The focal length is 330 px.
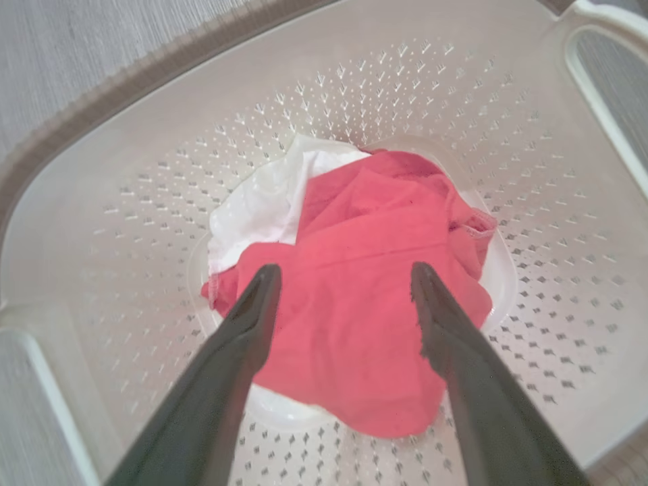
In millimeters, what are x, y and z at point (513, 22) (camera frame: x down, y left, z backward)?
(-104, -88, -141)

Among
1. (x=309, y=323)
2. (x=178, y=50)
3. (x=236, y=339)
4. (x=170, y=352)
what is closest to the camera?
(x=236, y=339)

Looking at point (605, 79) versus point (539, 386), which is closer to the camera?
point (539, 386)

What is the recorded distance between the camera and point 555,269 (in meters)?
0.199

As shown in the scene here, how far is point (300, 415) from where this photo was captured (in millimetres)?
259

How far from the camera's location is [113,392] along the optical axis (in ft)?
0.604

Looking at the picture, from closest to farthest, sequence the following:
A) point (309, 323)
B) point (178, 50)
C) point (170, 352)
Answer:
point (178, 50) → point (309, 323) → point (170, 352)

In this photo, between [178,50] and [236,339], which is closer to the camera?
[236,339]

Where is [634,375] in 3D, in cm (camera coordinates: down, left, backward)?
(6.0, -13.8, -13.1)

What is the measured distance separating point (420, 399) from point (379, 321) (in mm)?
50

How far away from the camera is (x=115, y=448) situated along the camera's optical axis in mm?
169

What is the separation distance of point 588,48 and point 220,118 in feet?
1.079

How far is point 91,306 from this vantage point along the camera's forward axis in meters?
0.190

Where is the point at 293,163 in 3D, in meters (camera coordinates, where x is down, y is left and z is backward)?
(-0.055, 0.021, -0.229)

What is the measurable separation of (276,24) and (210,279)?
6.92 inches

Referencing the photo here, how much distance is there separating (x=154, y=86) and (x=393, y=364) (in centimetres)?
16.5

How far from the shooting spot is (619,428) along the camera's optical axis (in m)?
0.121

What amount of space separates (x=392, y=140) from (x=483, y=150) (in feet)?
0.225

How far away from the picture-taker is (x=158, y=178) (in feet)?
0.625

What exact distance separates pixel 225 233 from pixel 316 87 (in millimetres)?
126

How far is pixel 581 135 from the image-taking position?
0.484 ft

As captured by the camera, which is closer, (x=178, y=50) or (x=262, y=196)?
(x=178, y=50)

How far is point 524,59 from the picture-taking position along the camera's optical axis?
0.150 meters
